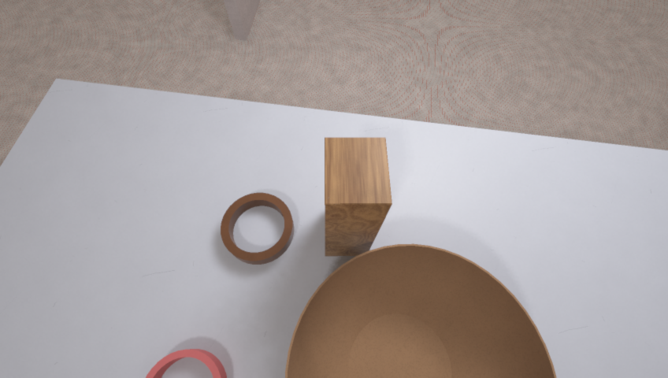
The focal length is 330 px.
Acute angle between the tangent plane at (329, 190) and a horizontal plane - 2°
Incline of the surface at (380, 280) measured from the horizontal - 49°
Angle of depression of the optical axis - 65°
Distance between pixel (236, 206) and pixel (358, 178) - 0.234 m
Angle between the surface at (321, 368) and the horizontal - 42°
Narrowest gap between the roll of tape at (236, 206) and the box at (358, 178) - 0.045 m
